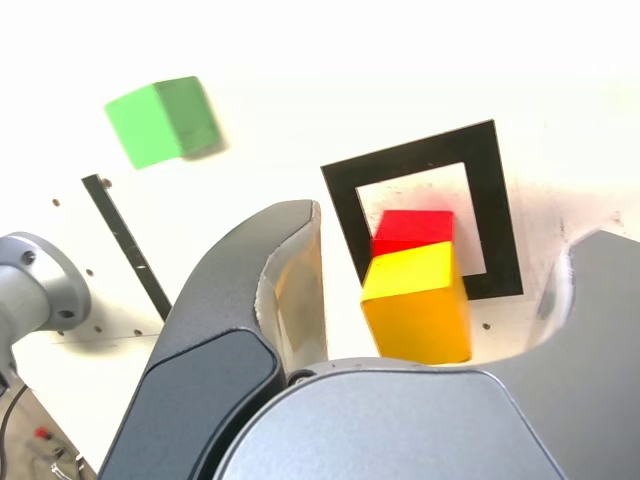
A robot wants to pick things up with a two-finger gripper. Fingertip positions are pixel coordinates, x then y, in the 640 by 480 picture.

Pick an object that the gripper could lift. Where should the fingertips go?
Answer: [[153, 67], [197, 166]]

